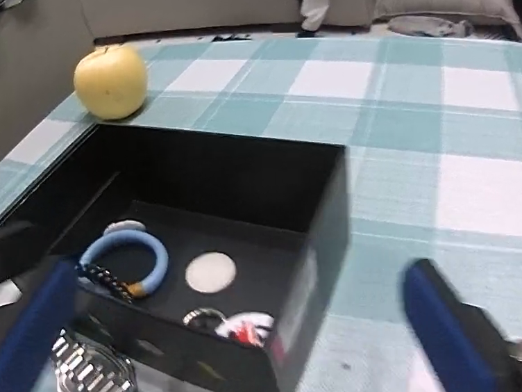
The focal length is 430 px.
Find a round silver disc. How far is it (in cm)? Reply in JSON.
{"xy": [209, 272], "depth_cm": 24.6}
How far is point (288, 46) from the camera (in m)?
0.501
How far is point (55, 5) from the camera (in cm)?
52.4
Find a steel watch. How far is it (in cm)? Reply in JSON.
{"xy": [91, 383], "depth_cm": 18.3}
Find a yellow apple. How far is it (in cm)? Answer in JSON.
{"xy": [111, 82], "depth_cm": 39.2}
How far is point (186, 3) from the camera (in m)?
1.446
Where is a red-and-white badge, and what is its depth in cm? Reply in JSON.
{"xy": [248, 329], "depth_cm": 20.9}
